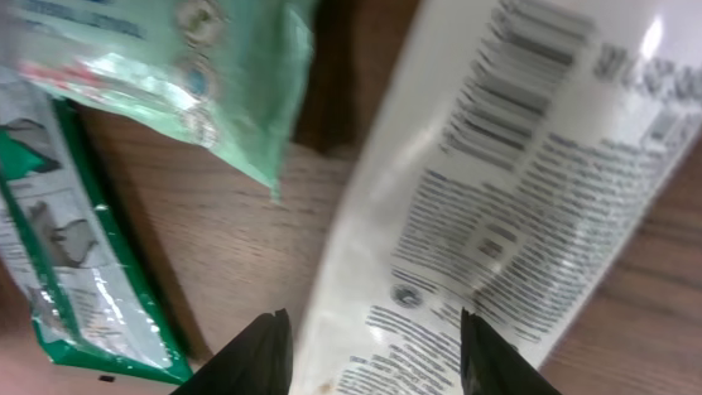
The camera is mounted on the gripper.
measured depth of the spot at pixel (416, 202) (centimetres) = 8.1
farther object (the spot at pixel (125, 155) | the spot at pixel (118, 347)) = spot at pixel (118, 347)
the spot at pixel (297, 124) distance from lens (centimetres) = 13.6
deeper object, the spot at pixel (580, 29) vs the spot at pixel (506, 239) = spot at pixel (506, 239)
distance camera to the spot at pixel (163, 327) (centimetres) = 20.9
